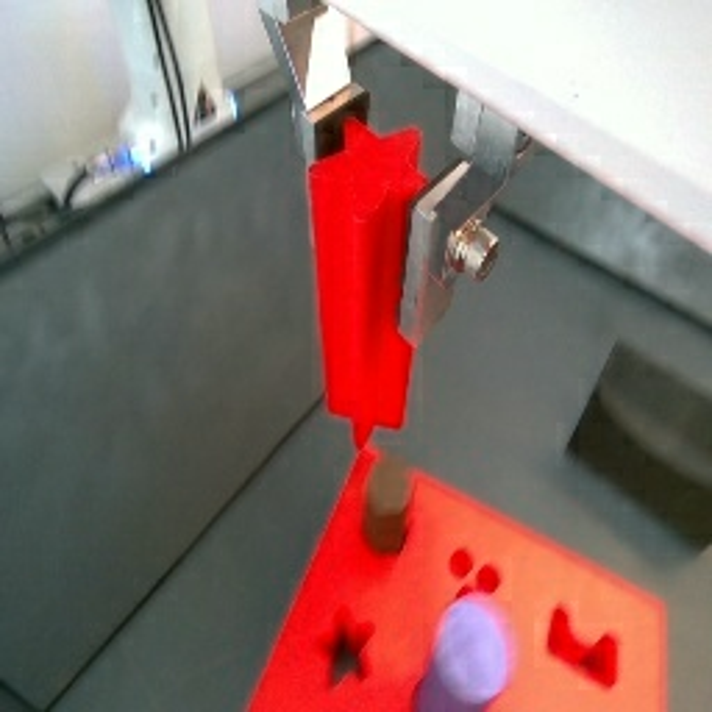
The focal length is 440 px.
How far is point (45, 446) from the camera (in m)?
0.315
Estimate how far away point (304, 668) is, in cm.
28.1
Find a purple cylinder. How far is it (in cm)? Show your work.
Position in the image: (471, 660)
Opposite edges: (434, 649), (508, 673)
Size in pixels = √((508 − 434)² + (673 − 649)²) = 78 px
Physical size ≈ 3.2 cm
Distance = focal length × physical size ÷ size in pixels = 440 × 3.2 ÷ 78 = 18.1 cm
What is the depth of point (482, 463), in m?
0.413
